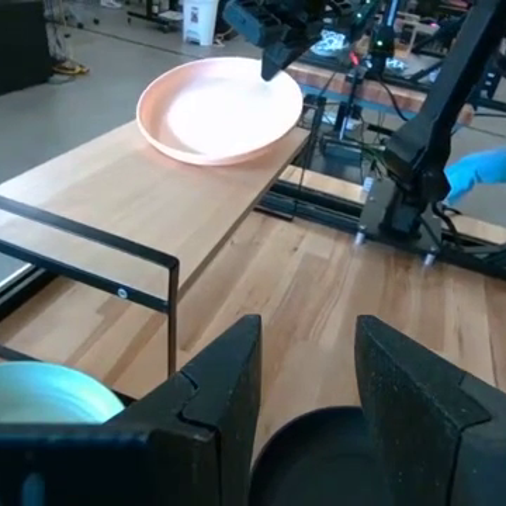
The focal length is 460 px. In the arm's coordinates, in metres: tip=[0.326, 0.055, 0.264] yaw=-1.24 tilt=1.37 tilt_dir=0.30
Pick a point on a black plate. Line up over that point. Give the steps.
Black plate: at (318, 468)
Going straight down, the gripper lands: below the image
Gap right in the image ≈ 0.067 m
Gap up in the image ≈ 0.143 m
Image right, in the arm's axes = (cos(yaw), sin(yaw)) = (cos(-1.24), sin(-1.24)) = (0.325, -0.946)
Image up, in the arm's axes = (-sin(yaw), cos(yaw)) = (0.946, 0.325)
Move = gap right × image right + gap up × image up = 0.067 × (0.325, -0.946) + 0.143 × (0.946, 0.325) = (0.157, -0.017) m
Target = tip + move = (0.326, 0.055) + (0.157, -0.017) = (0.483, 0.038) m
Length of the move = √(0.157² + (-0.017)²) = 0.158 m
Already lined up (within 0.02 m)? 0.158 ≥ 0.02, so no
